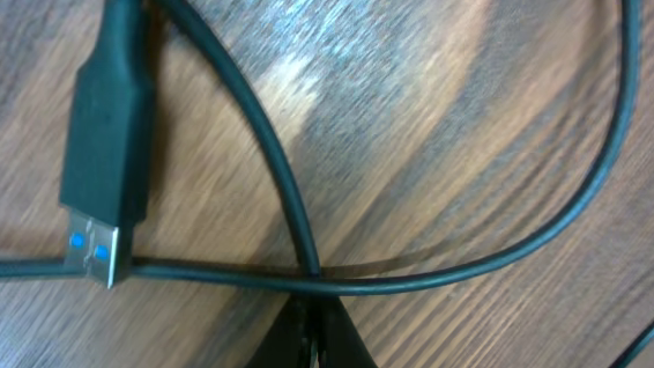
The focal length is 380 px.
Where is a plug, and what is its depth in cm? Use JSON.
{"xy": [104, 186], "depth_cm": 6.8}
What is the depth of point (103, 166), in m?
0.067
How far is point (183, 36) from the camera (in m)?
0.072
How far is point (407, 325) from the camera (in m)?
0.118
